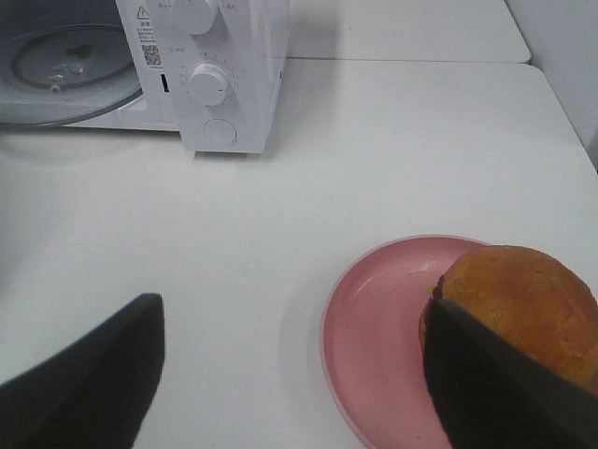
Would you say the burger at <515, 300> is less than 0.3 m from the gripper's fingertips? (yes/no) Yes
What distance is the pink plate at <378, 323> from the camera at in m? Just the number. 0.38
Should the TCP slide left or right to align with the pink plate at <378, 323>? right
